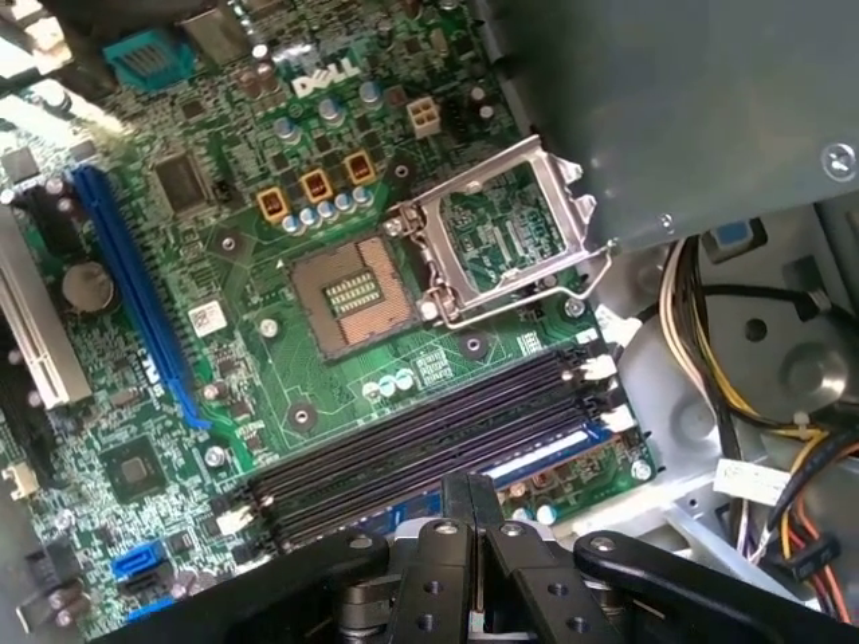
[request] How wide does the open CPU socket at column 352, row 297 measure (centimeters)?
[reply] 4.0
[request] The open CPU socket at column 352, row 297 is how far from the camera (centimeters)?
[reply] 21.2
